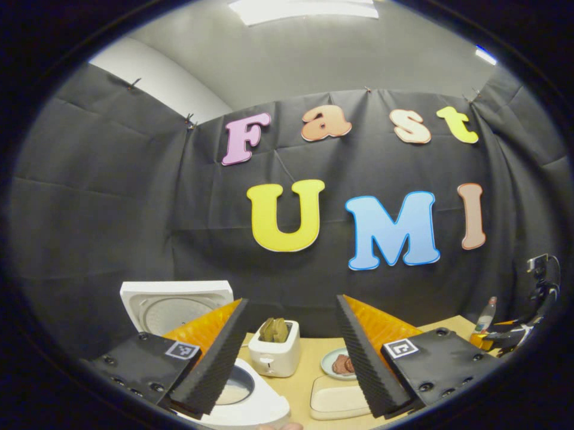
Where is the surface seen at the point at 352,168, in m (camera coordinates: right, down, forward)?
(0.273, -0.224, 0.744)

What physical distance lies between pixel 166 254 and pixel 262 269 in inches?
21.60

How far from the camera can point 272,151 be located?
893 millimetres

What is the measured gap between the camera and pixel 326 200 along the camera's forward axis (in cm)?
76.3

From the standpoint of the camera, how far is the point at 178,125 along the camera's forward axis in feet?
3.452

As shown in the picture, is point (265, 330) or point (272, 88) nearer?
point (265, 330)

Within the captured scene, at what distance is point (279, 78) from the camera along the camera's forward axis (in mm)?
1744

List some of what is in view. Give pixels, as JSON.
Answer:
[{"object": "white rice cooker", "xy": [259, 406]}, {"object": "cream board", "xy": [337, 397]}]

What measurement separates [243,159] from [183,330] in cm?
95.7

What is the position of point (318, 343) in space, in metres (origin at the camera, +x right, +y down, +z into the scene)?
(0.135, 0.621, 0.636)

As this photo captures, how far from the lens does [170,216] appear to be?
94.0 centimetres

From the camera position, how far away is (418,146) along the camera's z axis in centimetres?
63.5

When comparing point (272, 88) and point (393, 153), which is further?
point (272, 88)

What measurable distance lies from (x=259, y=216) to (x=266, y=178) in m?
0.207

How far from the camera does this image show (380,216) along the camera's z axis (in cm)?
66.4

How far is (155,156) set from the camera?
87.2cm

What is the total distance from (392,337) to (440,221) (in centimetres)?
70.8
